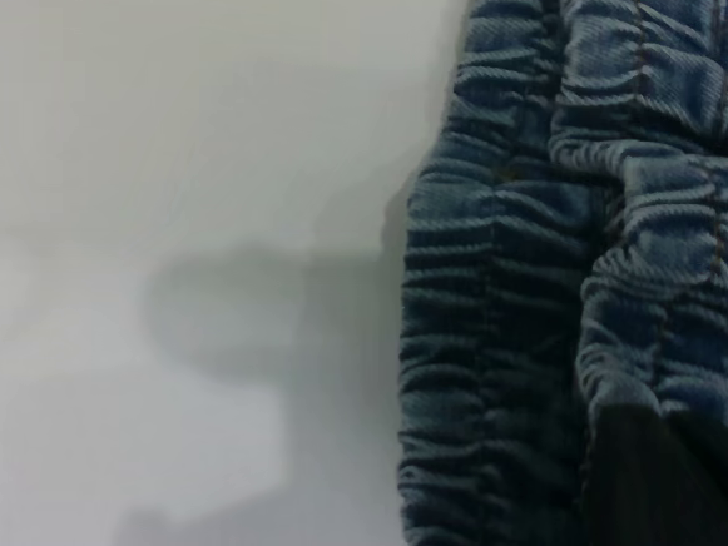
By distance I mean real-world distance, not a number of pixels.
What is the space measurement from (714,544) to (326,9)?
15.7 centimetres

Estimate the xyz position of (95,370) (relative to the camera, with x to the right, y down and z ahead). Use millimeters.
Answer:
(-65, 23, 186)

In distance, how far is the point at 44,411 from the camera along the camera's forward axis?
0.184m

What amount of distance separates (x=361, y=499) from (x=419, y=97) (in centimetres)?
10.2

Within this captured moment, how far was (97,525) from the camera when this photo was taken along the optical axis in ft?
0.597

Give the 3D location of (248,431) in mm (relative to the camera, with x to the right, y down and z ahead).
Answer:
(-28, 39, 187)

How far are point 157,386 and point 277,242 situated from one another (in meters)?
0.046

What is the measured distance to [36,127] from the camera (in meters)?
0.189

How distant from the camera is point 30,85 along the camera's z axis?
19.0 cm

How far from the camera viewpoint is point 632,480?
0.331ft

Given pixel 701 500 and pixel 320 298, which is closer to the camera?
pixel 701 500

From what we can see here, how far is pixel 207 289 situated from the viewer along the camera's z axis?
7.47 inches

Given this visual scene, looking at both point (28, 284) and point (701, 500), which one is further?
point (28, 284)

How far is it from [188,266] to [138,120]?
0.125 feet

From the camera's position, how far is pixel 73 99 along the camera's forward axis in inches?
7.51

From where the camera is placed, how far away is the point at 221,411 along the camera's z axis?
7.36 inches

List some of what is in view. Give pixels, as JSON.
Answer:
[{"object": "gathered waistband", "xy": [498, 294]}]
